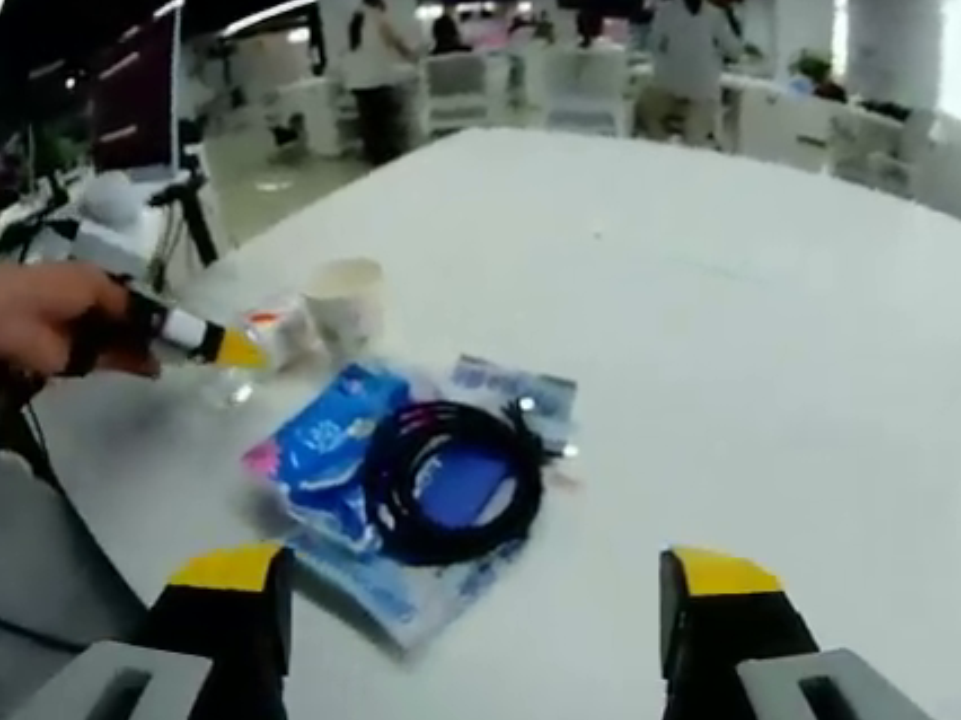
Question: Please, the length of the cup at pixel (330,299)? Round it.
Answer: 9 centimeters

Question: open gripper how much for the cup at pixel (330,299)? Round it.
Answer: 6 centimeters

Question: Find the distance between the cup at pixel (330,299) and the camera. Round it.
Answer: 36 centimeters

